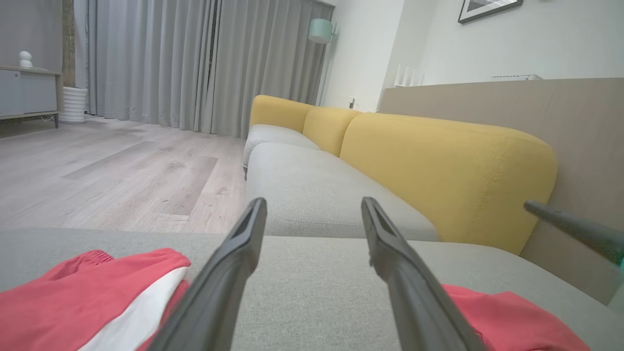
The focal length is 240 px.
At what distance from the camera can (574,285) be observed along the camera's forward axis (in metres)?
0.68

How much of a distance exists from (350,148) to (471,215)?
0.94 metres

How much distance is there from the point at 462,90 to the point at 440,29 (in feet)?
2.67

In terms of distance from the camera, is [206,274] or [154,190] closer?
[206,274]

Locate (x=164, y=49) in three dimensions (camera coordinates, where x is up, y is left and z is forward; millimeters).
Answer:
(1725, 1868, 2916)

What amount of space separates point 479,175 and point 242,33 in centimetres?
342.8

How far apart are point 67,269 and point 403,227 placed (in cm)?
68.2

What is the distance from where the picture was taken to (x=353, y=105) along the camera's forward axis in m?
2.32

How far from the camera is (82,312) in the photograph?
0.18 metres

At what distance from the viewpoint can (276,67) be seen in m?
3.34

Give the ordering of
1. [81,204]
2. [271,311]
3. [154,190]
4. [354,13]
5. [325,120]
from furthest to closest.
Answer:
1. [354,13]
2. [325,120]
3. [154,190]
4. [81,204]
5. [271,311]

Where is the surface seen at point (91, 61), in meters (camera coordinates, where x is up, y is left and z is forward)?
(1.504, 2.664, 2.721)

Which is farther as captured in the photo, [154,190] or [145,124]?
[145,124]

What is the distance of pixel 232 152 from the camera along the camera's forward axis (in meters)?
2.54

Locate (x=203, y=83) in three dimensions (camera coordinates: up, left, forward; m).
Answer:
(1.390, 1.465, 3.166)

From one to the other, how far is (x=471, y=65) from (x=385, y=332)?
5.394 ft

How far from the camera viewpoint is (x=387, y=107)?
1.78 meters

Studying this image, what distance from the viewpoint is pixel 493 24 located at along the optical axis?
48.78 inches

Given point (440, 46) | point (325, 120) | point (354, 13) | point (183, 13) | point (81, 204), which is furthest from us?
point (183, 13)

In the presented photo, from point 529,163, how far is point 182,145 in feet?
8.73

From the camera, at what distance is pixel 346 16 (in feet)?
9.10

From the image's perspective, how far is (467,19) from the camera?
1.39 m

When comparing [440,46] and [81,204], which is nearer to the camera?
[81,204]
